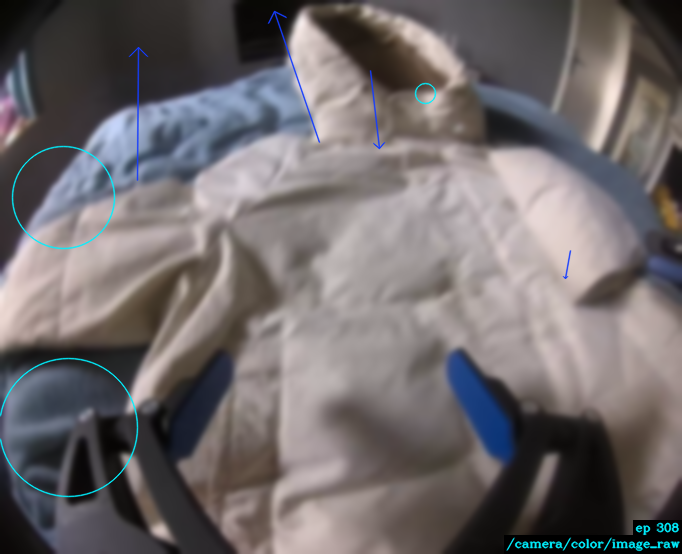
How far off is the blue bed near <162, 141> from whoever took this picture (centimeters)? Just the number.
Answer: 34.8
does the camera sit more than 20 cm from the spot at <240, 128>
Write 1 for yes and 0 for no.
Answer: 1
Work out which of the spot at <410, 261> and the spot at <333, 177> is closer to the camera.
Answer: spot at <410, 261>
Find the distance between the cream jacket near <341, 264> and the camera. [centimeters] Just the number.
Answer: 20.4
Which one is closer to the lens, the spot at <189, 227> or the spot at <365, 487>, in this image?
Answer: spot at <365, 487>
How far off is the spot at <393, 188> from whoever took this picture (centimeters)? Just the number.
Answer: 26.2
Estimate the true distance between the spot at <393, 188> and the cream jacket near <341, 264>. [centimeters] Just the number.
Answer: 11.6
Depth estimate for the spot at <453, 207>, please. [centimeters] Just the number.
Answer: 24.6
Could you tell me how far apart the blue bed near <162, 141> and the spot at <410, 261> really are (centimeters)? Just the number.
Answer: 47.1
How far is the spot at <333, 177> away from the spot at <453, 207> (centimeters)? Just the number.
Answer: 12.9
